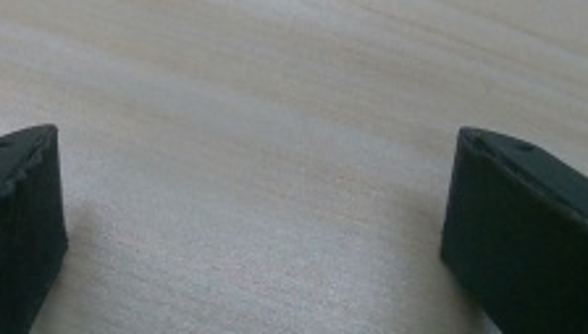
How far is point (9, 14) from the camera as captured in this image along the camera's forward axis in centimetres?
12.1

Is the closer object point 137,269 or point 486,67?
point 137,269

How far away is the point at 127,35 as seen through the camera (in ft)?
0.405

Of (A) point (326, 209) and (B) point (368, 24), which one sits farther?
(B) point (368, 24)

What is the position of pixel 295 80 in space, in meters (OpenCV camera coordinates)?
(0.000, -0.019, 0.125)

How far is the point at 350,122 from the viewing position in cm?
12.3

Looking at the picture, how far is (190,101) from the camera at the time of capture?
4.68 inches

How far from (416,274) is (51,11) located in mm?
96

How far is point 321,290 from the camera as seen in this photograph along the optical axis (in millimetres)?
107

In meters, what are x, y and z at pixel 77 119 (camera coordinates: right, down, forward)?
(-0.045, -0.010, 0.113)

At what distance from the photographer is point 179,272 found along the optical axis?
0.104 meters

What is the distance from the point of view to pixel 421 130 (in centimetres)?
12.5

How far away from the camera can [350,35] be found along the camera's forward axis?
133mm

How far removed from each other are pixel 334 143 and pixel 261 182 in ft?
0.059

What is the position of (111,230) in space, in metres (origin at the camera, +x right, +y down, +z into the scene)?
(-0.034, 0.012, 0.105)

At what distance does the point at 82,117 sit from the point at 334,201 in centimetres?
5.4

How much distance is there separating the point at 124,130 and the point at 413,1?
0.248 ft

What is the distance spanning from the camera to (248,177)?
0.374 ft

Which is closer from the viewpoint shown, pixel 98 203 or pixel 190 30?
pixel 98 203

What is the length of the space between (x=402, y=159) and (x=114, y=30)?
0.069m

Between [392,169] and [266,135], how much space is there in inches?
1.03
